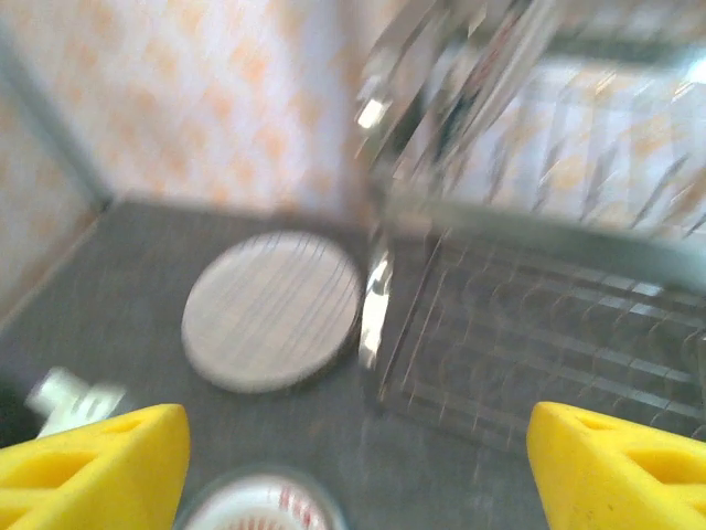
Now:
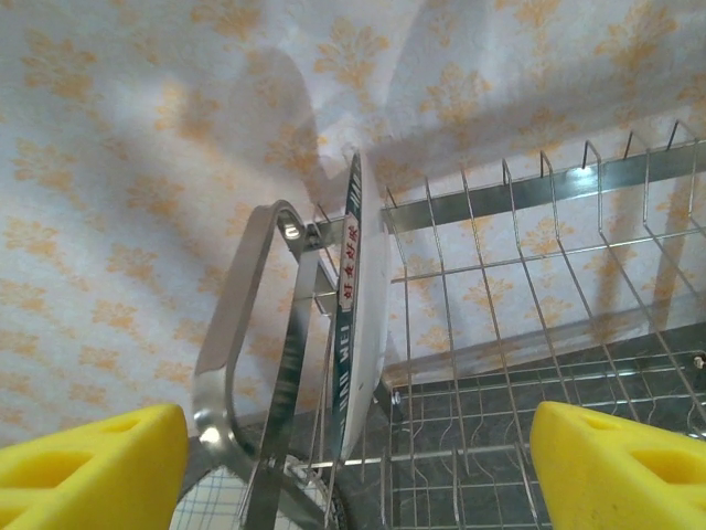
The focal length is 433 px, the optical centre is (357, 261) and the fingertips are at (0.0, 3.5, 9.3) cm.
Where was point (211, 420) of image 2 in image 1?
[378, 91]
